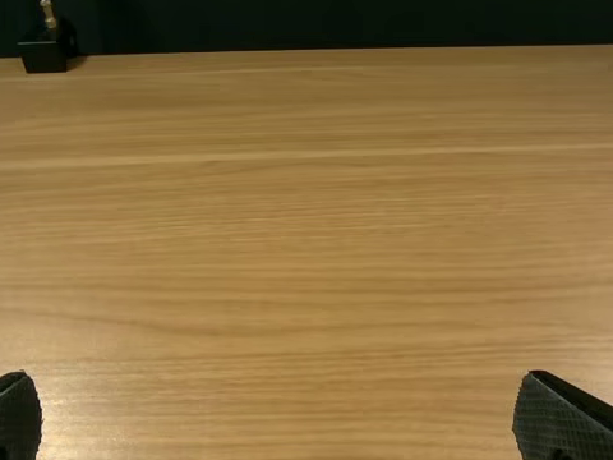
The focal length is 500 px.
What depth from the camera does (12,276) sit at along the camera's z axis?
297 millimetres

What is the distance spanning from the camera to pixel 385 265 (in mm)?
317

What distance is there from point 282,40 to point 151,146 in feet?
1.045

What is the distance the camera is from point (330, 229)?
34.2 centimetres

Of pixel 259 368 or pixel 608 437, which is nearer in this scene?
pixel 608 437

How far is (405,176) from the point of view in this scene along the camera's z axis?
0.393 m

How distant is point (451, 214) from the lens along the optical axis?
1.180 feet

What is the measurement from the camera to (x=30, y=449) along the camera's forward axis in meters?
0.090

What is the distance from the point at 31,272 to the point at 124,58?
0.348m

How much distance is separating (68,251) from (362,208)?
204mm

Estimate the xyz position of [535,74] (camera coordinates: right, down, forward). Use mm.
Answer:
(251, -171, 555)

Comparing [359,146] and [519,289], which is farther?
[359,146]

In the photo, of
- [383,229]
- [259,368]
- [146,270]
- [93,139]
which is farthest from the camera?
[93,139]

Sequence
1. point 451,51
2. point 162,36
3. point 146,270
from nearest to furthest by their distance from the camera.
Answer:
1. point 146,270
2. point 451,51
3. point 162,36

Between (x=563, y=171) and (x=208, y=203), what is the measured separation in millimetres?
283

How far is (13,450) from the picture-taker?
8.5 cm

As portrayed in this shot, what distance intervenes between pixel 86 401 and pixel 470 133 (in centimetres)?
37.2

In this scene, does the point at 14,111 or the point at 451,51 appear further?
the point at 451,51

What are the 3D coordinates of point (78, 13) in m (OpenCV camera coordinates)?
(-0.300, -0.286, 0.625)

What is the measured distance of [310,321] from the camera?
28.1cm

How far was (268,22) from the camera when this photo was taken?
64.2 centimetres

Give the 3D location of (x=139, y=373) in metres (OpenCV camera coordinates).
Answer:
(-0.086, 0.074, 0.251)

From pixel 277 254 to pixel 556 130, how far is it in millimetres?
300
